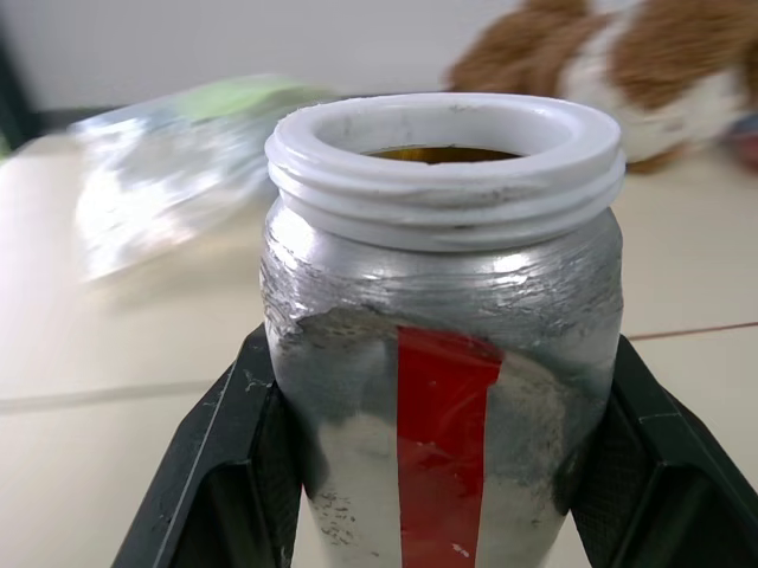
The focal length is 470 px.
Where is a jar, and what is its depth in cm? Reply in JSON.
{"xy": [439, 342], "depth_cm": 5.4}
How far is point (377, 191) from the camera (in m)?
0.050
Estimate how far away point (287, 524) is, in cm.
6.8
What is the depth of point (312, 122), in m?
0.064
